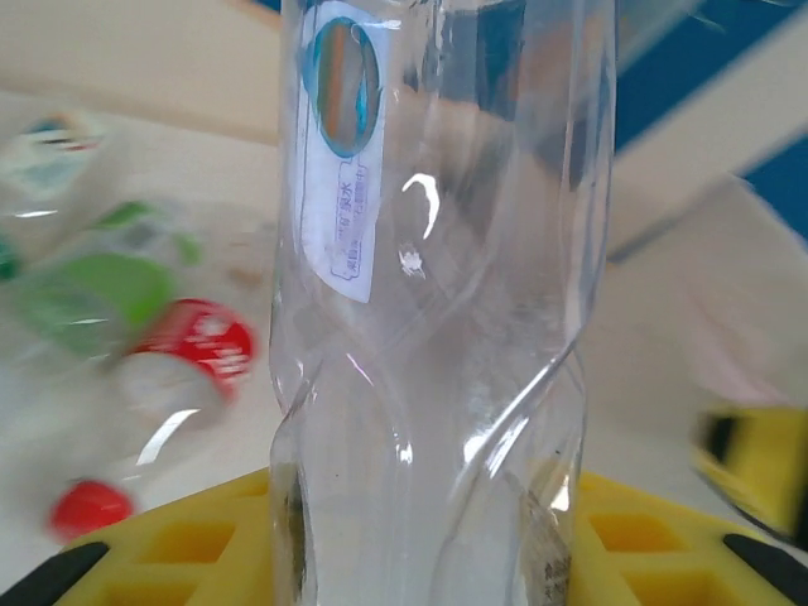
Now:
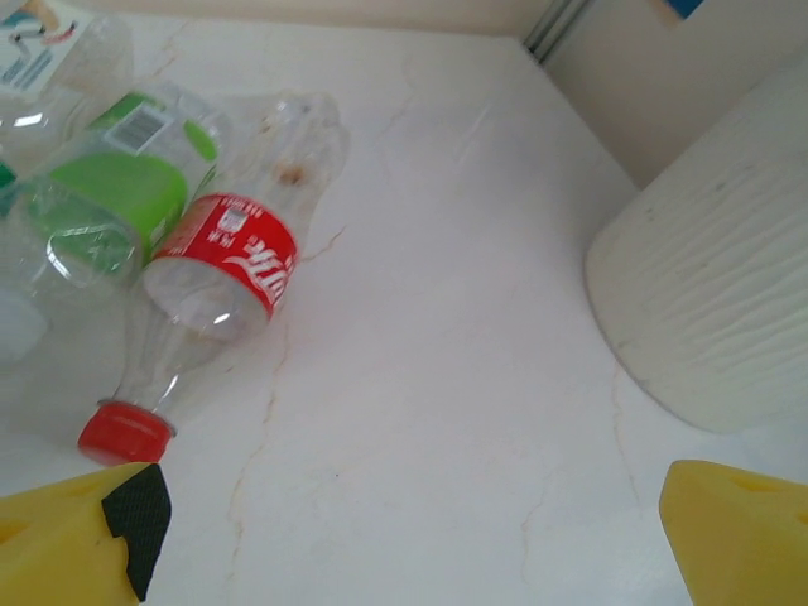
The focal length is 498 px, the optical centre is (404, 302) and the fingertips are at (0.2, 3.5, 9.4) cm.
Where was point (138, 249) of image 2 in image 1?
[123, 341]
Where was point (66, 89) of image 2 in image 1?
[81, 190]
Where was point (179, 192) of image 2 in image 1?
[163, 293]
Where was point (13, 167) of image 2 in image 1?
[16, 252]
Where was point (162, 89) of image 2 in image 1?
[161, 201]
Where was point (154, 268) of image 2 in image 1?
[135, 361]
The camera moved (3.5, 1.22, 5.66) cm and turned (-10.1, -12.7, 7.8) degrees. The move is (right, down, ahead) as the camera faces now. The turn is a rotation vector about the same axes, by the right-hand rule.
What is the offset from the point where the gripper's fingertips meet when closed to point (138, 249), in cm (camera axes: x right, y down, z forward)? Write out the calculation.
Match in image 1: (123, 341)
Lens distortion: small
Without the rotation = (123, 341) rotated by (10.1, 12.7, -7.8) degrees = (256, 281)
Disparity in x = 256 - 138 = 118 px
Pixels from centre = 256 - 404 = -148 px
Depth = (focal length · move right - pixels from centre · move ahead) / disparity = (498 · 3.5 - (-148) · 5.66) / 118 = (1743 - (-837.68)) / 118 = 2580.68 / 118 = 21.9 cm
Right of the camera = (x - centre x) · depth / focal length = (138 - 404) · 21.9 / 498 = -11.7 cm
Down from the camera = (y - centre y) · depth / focal length = (249 - 302) · 21.9 / 498 = -2.3 cm
From the fingertips = (right, down, depth) - fingertips = (-11.7, -2.3, 21.9) - (0.2, 3.5, 9.4) = (-11.9, -5.8, 12.5) cm
Would closing now pinch that exact spot? no
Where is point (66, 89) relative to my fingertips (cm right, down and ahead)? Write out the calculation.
Match in image 1: (81, 190)
Lens distortion: small
Without the rotation = (81, 190) rotated by (10.1, 12.7, -7.8) degrees = (193, 147)
Disparity in x = 193 - 66 = 127 px
Pixels from centre = 193 - 404 = -211 px
Depth = (focal length · move right - pixels from centre · move ahead) / disparity = (498 · 3.5 - (-211) · 5.66) / 127 = (1743 - (-1194.26)) / 127 = 2937.26 / 127 = 23.1 cm
Right of the camera ≈ -15.9 cm
Down from the camera ≈ -10.0 cm
From the fingertips = (right, down, depth) - fingertips = (-15.9, -10.0, 23.1) - (0.2, 3.5, 9.4) = (-16.1, -13.5, 13.7) cm
Would closing now pinch that exact spot? no
